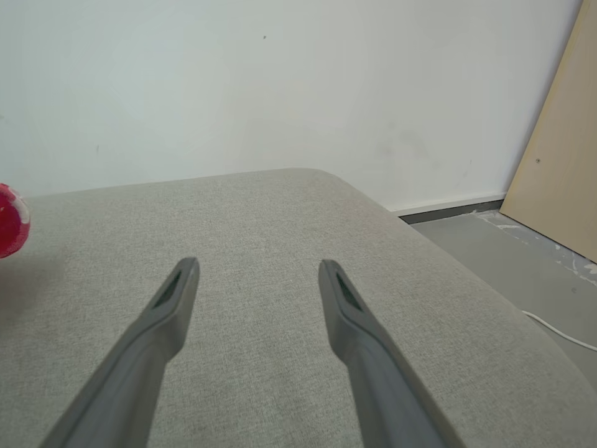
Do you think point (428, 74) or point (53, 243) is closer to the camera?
Point (53, 243).

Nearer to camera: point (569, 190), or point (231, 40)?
Point (231, 40).

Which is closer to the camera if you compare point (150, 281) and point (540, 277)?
Point (150, 281).

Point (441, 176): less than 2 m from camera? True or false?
True.

